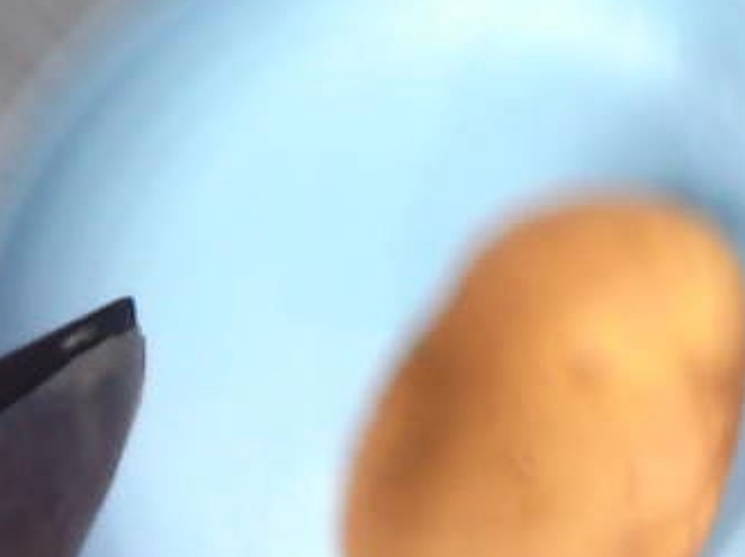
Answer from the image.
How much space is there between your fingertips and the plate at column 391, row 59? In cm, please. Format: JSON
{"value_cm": 10.4}
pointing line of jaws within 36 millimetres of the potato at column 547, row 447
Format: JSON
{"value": true}
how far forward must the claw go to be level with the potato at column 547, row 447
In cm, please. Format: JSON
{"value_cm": 0.6}
